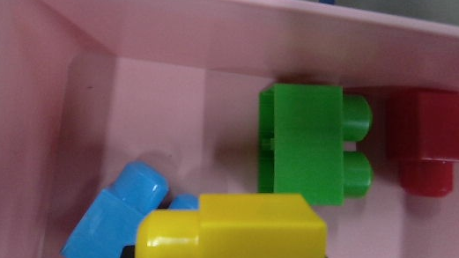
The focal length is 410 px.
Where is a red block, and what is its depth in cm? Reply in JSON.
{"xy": [428, 136], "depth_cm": 22.0}
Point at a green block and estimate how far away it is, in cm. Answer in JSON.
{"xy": [307, 121], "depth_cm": 20.6}
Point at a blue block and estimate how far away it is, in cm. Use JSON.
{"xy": [107, 228], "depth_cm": 19.9}
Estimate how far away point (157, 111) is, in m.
0.232
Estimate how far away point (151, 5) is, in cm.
15.5
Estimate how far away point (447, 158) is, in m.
0.220
